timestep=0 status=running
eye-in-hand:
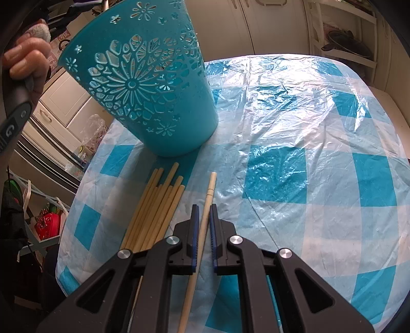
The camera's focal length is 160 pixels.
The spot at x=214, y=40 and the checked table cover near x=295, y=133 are 105.7 cm apart.
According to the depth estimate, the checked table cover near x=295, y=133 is 14.2 cm from the camera.
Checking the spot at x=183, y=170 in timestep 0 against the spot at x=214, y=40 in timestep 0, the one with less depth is the spot at x=183, y=170 in timestep 0.
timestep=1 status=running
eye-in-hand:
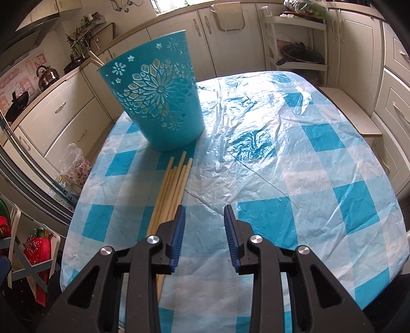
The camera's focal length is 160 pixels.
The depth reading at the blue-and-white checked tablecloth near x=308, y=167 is 16.1 cm.
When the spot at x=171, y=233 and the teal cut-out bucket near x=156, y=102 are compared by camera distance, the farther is the teal cut-out bucket near x=156, y=102.
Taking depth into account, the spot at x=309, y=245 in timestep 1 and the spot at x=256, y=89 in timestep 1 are 31.3 cm apart.
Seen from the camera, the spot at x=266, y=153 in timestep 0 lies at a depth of 14.3 cm.
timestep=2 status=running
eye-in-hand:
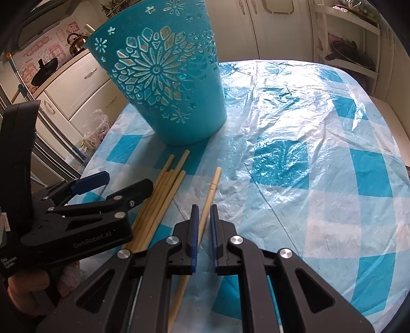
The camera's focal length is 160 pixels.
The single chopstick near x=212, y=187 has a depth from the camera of 14.4 cm.
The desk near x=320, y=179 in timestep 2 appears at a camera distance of 11.6 cm.
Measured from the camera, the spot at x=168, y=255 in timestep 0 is 6.9 cm away.
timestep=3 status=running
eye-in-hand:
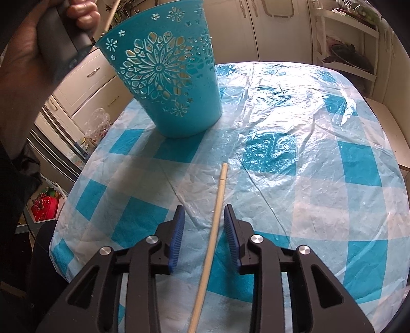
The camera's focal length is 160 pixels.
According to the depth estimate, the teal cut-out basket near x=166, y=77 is 12.9 cm from the camera.
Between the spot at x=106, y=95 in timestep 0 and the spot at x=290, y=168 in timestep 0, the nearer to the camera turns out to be the spot at x=106, y=95 in timestep 0.
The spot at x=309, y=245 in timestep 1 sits 10.9 cm from the camera.
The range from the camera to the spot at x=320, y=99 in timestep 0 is 15.1 cm.
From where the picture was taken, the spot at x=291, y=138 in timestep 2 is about 15.0 cm away.
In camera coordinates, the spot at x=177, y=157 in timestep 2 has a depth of 18.1 cm.
